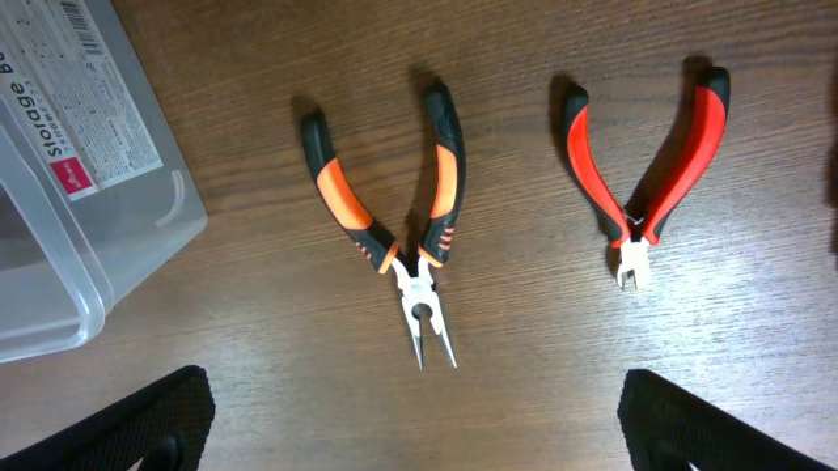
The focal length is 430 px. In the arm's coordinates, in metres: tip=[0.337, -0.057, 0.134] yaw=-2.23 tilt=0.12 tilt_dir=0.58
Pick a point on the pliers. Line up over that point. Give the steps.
Pliers: pixel (373, 240)
Going straight down, the gripper lands at: (445, 208)
Error right in the image: about -0.037 m
Error up in the image: about -0.020 m
Image right, in the arm's axes = (cos(yaw), sin(yaw)) = (cos(-2.23), sin(-2.23)) = (-0.612, -0.790)
Image up, in the arm's axes = (-sin(yaw), cos(yaw)) = (0.790, -0.612)
Move = error right * image right + error up * image up = -0.037 * (-0.612, -0.790) + (-0.020) * (0.790, -0.612) = (0.007, 0.041) m
New position = tip + move = (0.337, -0.057) + (0.007, 0.041) = (0.344, -0.016) m
Distance to move = sqrt(0.007^2 + 0.041^2) = 0.042 m
Lined up before moving (within 0.02 m)? 0.042 >= 0.02, so no
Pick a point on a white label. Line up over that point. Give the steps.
White label: pixel (56, 47)
Going straight down, the gripper lands at: (445, 208)
Error right in the image: about -0.158 m
Error up in the image: about 0.073 m
Image right, in the arm's axes = (cos(yaw), sin(yaw)) = (cos(-2.23), sin(-2.23)) = (-0.612, -0.790)
Image up, in the arm's axes = (-sin(yaw), cos(yaw)) = (0.790, -0.612)
Move = error right * image right + error up * image up = -0.158 * (-0.612, -0.790) + 0.073 * (0.790, -0.612) = (0.154, 0.080) m
New position = tip + move = (0.337, -0.057) + (0.154, 0.080) = (0.491, 0.023) m
Distance to move = sqrt(0.154^2 + 0.080^2) = 0.174 m
Lined up before moving (within 0.02 m)? 0.174 >= 0.02, so no
